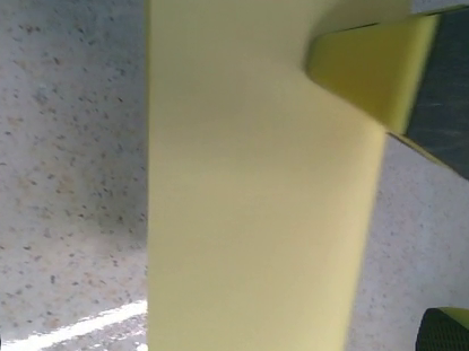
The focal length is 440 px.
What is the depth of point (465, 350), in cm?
7.6
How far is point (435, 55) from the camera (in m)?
0.12
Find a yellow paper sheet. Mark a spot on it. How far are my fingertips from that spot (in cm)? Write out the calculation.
Where the fingertips would meet: at (205, 326), depth ≈ 9.3 cm
Yellow paper sheet: at (263, 163), depth ≈ 15.8 cm
Forward = object depth - fingertip depth = 15.8 - 9.3 = 6.5 cm
Right of the fingertips ≈ 2.2 cm
Down from the fingertips ≈ -3.5 cm
Straight-line distance = √(forward² + right² + down²) = √(6.5² + 2.2² + (-3.5)²) = 7.7 cm
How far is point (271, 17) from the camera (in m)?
0.15
